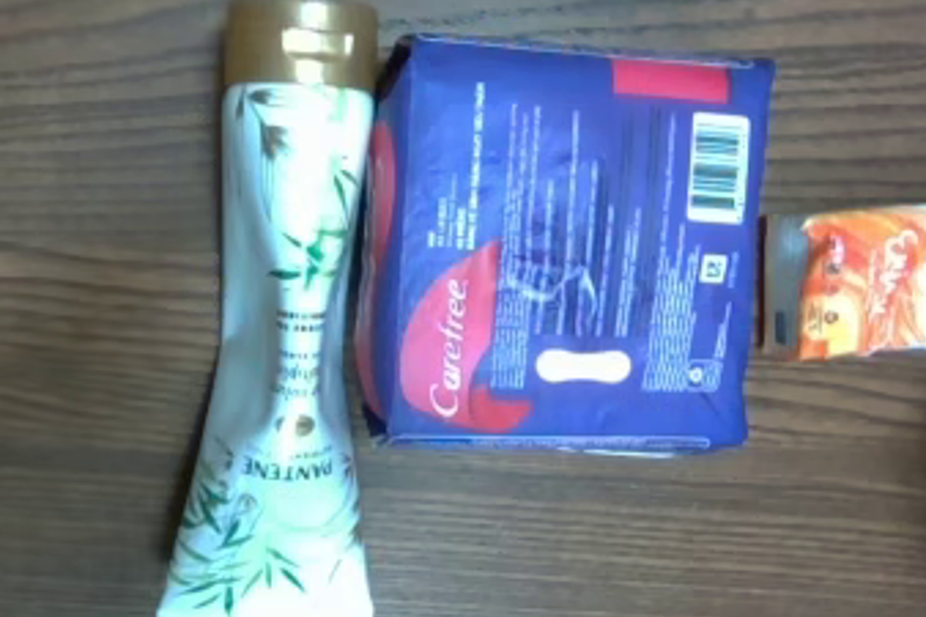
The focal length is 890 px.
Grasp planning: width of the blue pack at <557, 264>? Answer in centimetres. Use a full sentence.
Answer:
To fit around the blue pack at <557, 264>, the fingers should spread 12.0 cm.
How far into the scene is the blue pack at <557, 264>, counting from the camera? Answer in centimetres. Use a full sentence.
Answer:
The blue pack at <557, 264> has a depth from the camera of 26.8 cm.
